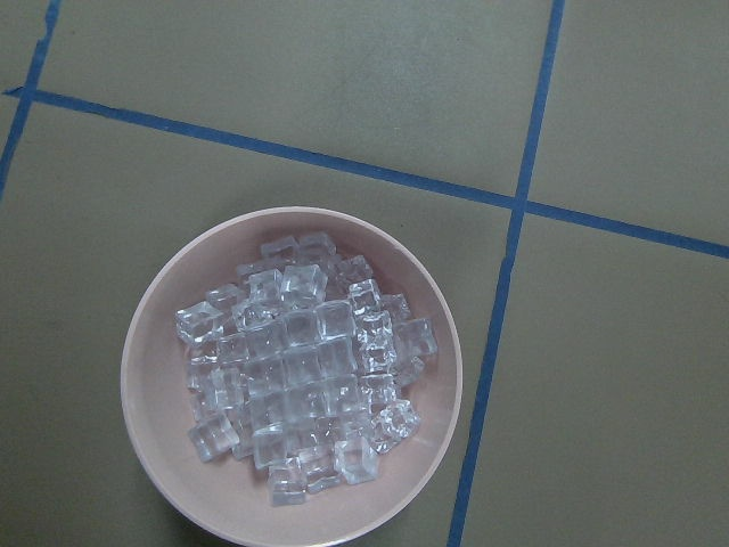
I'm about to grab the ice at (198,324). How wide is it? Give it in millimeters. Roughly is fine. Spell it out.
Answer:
thirty-one millimetres
